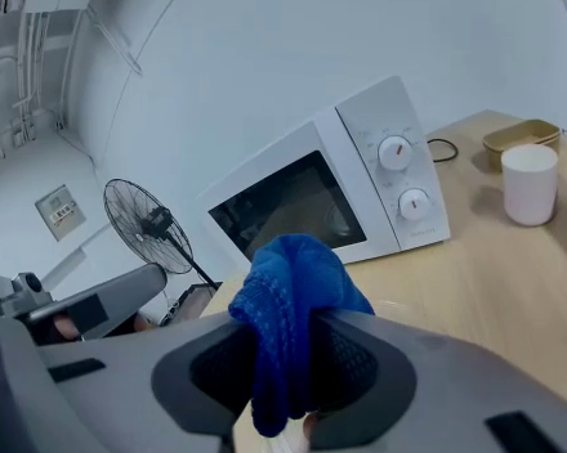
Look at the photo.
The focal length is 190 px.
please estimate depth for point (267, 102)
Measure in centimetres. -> 84.9cm
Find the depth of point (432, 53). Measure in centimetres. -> 47.0cm
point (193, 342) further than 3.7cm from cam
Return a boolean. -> true
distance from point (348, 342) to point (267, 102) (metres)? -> 1.022m
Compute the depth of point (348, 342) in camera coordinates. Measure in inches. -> 2.9in
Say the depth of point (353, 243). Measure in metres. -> 0.310m
